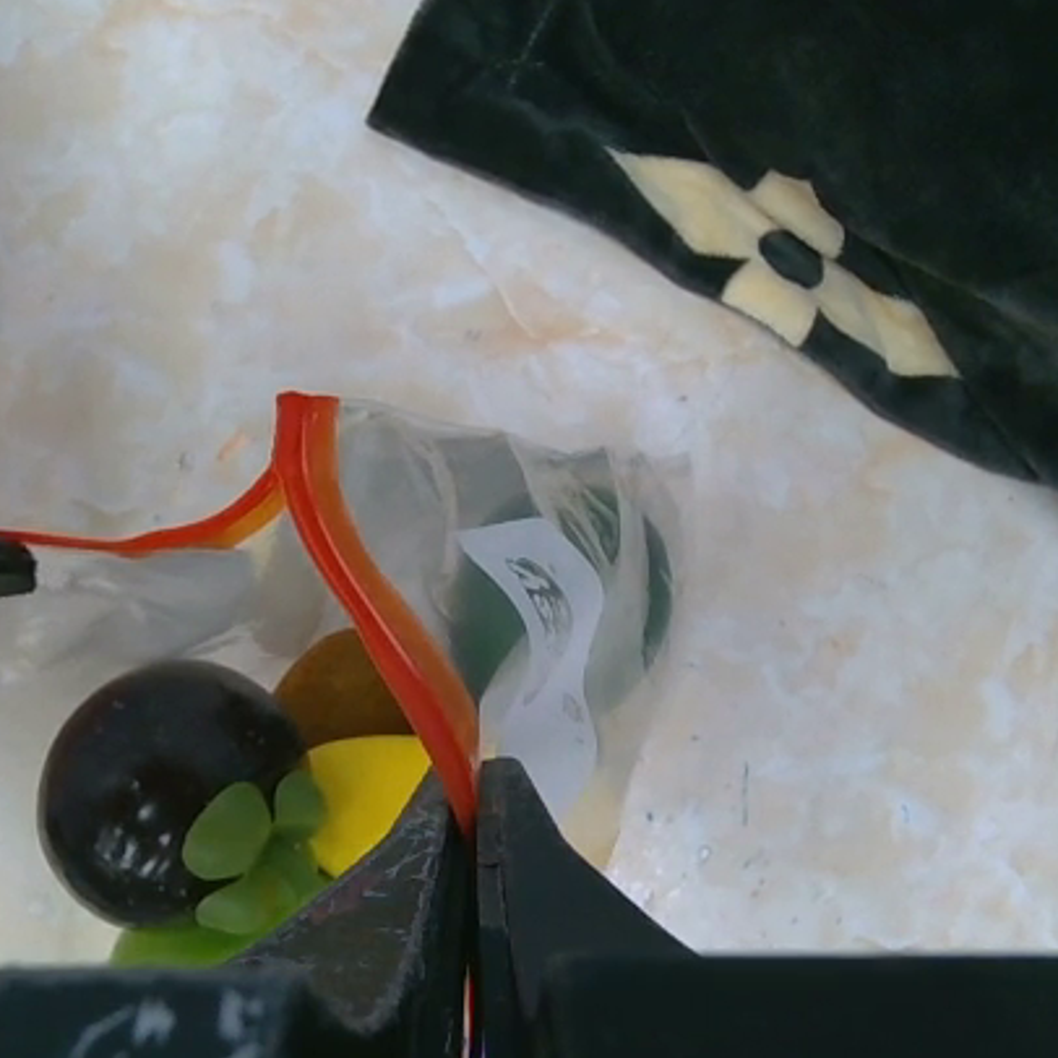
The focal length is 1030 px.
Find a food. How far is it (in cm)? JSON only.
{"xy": [173, 733], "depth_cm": 23.2}
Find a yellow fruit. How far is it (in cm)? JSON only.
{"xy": [368, 777], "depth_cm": 24.7}
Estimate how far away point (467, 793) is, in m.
0.12
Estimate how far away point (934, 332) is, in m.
0.40
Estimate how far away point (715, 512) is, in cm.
40.7
